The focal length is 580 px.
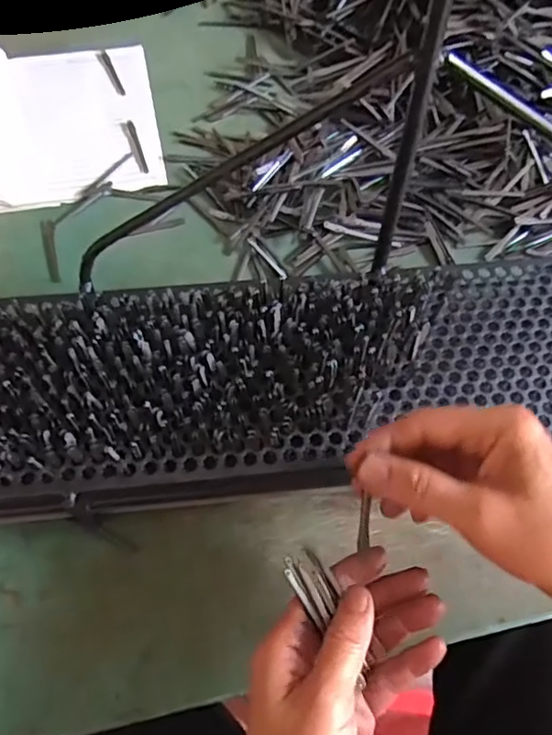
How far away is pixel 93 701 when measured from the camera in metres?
0.344

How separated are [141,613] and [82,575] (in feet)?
0.148

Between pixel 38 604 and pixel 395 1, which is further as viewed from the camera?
pixel 395 1

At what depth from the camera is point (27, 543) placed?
1.262 ft

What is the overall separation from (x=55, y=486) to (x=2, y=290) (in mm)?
213

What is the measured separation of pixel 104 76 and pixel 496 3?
1.251ft

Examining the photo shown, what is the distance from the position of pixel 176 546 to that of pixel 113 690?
0.295 feet

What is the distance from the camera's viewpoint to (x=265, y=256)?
0.491 m

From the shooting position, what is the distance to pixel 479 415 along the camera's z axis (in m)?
0.272

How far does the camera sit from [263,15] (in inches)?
24.80

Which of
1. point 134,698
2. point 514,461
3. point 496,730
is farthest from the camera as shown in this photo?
point 496,730

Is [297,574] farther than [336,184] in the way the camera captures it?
No

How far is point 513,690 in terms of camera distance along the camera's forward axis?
1.320 ft

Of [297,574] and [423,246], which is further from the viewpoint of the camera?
[423,246]

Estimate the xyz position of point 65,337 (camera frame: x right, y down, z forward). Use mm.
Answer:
(-132, -19, 367)

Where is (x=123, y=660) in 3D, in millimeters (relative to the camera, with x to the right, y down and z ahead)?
(-93, 179, 358)

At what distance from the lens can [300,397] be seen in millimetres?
365

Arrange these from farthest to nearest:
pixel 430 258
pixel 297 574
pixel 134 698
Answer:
pixel 430 258, pixel 134 698, pixel 297 574

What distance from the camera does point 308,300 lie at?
0.378 m

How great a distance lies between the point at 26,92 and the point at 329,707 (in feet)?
1.906

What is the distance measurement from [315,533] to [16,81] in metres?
0.514

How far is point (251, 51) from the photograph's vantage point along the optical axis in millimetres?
618

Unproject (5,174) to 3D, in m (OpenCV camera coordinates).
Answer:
(-0.240, -0.171, 0.519)
